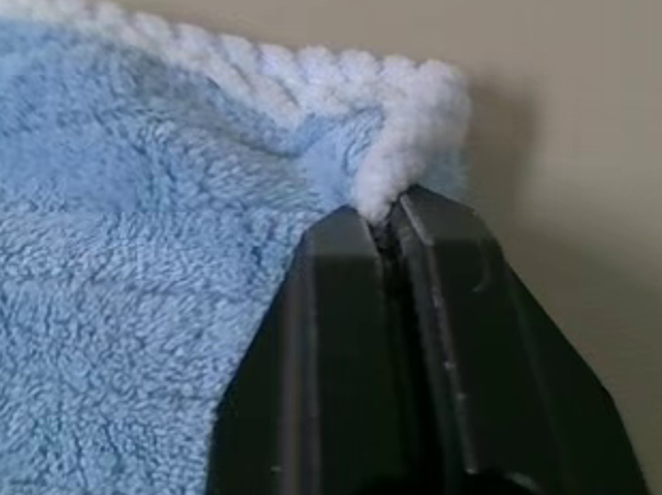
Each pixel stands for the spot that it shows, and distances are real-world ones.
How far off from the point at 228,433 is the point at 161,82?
5.9 centimetres

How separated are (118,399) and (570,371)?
54 mm

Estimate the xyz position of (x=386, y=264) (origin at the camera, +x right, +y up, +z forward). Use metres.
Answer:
(0.005, -0.002, 0.083)

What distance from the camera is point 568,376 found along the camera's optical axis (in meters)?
0.067

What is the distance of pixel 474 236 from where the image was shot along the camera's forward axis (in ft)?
0.258

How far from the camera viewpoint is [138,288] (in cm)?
10.3

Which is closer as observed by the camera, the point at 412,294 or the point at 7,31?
the point at 412,294

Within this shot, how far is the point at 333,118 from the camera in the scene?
0.104 metres

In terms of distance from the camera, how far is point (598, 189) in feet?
0.371

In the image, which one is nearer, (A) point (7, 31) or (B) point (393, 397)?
(B) point (393, 397)

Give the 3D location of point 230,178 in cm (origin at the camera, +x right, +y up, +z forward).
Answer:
(-1.2, 0.9, 10.3)

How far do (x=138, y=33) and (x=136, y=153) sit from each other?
20mm

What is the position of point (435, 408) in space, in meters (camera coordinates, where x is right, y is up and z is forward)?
(0.008, -0.012, 0.065)

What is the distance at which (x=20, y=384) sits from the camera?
0.102 meters

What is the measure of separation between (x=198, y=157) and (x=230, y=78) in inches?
0.51

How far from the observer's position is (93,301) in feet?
0.338

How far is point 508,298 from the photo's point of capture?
0.233 feet

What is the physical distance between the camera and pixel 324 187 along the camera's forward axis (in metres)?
0.101
